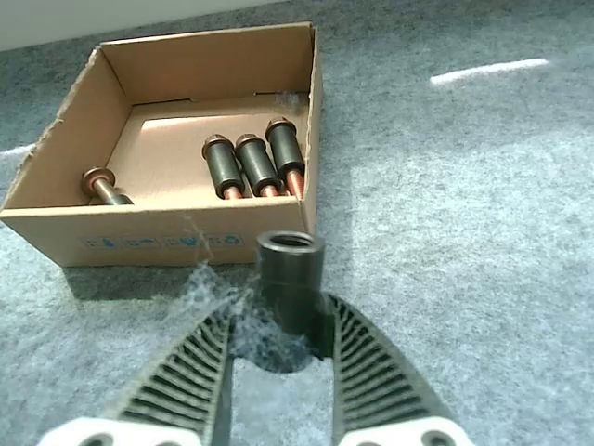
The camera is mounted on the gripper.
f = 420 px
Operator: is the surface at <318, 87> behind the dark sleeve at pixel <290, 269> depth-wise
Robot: yes
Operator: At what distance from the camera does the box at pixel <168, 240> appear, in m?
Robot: 0.216
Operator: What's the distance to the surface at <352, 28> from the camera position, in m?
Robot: 0.362
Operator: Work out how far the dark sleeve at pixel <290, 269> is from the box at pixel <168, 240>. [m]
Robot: 0.130
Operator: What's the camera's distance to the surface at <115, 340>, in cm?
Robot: 21.5
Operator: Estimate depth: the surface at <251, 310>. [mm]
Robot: 110
